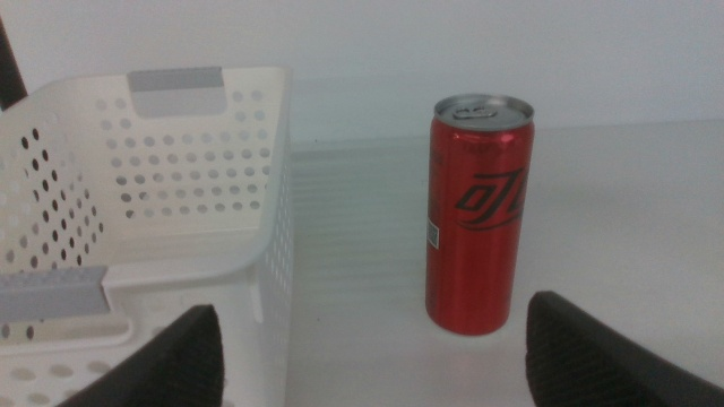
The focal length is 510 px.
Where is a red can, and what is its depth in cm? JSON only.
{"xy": [481, 131], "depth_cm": 25.6}
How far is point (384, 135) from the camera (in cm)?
64.1
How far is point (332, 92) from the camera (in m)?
0.608
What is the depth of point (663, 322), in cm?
33.8
